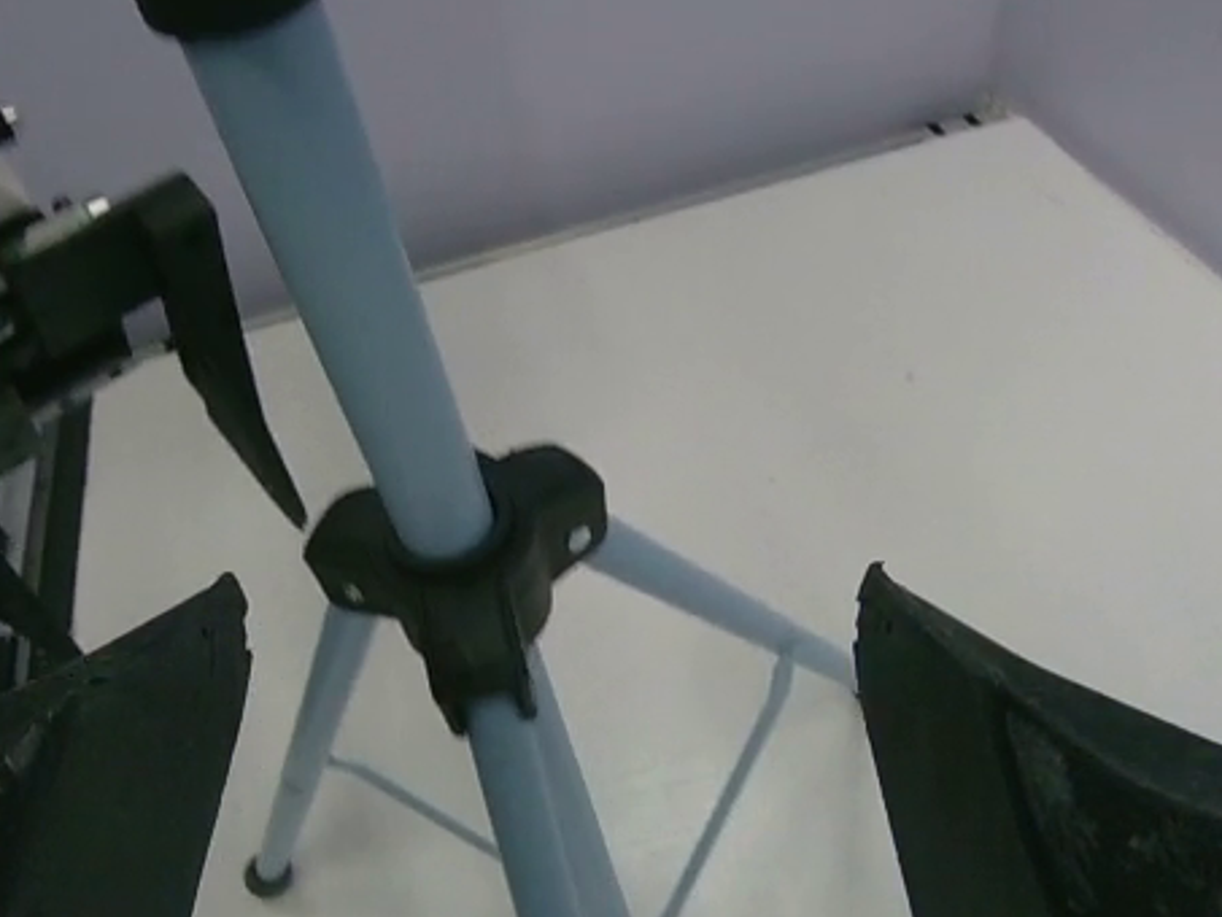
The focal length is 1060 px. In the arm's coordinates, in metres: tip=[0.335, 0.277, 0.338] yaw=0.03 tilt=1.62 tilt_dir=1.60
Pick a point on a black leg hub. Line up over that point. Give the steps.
Black leg hub: at (473, 610)
Going straight down, the gripper lands: below the picture
Gap right in the picture ≈ -0.023 m
Gap up in the picture ≈ 0.035 m
Picture right, in the arm's axes = (cos(yaw), sin(yaw)) = (cos(0.03), sin(0.03)) = (1.000, 0.030)
Picture up, in the arm's axes = (-sin(yaw), cos(yaw)) = (-0.030, 1.000)
Move = gap right × picture right + gap up × picture up = -0.023 × (1.000, 0.030) + 0.035 × (-0.030, 1.000) = (-0.024, 0.034) m
New position = tip + move = (0.335, 0.277) + (-0.024, 0.034) = (0.311, 0.311) m
Distance to move = √((-0.024)² + 0.034²) = 0.042 m
Lined up before moving (within 0.02 m)? 0.042 ≥ 0.02, so no
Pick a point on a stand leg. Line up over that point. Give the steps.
Stand leg: at (505, 740)
Going straight down, the gripper lands: below the picture
Gap right in the picture ≈ -0.019 m
Gap up in the picture ≈ 0.018 m
Picture right, in the arm's axes = (cos(yaw), sin(yaw)) = (cos(0.03), sin(0.03)) = (1.000, 0.030)
Picture up, in the arm's axes = (-sin(yaw), cos(yaw)) = (-0.030, 1.000)
Move = gap right × picture right + gap up × picture up = -0.019 × (1.000, 0.030) + 0.018 × (-0.030, 1.000) = (-0.020, 0.017) m
New position = tip + move = (0.335, 0.277) + (-0.020, 0.017) = (0.315, 0.294) m
Distance to move = √((-0.020)² + 0.017²) = 0.026 m
Lined up before moving (within 0.02 m)? 0.026 ≥ 0.02, so no
